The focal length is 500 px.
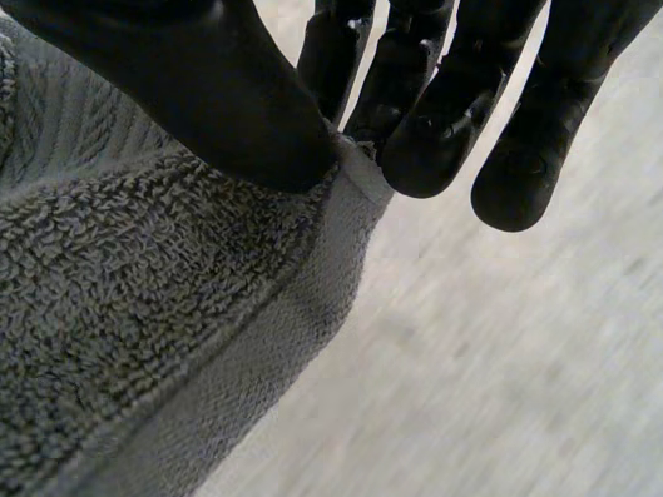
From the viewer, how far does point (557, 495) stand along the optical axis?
0.49 m

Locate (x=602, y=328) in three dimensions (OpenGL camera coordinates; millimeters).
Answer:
(320, -95, -571)

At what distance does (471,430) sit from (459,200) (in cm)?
27.5

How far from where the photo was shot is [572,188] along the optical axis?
651mm

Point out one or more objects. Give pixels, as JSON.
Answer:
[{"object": "towel", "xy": [107, 314]}]

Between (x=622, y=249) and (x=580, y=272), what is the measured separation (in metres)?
0.07

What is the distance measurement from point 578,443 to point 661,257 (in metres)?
0.28

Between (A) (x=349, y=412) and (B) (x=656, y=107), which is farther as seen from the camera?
(B) (x=656, y=107)

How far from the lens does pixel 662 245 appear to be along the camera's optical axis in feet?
2.06

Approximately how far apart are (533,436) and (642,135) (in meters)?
0.48

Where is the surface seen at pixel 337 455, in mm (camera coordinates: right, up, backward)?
(6, -203, -489)

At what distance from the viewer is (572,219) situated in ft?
2.07

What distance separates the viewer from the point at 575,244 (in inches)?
24.21

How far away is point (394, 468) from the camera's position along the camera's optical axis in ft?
1.60

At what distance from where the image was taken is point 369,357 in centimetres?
53.2

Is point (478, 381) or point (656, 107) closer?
point (478, 381)

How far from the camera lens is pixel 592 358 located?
55.4 centimetres
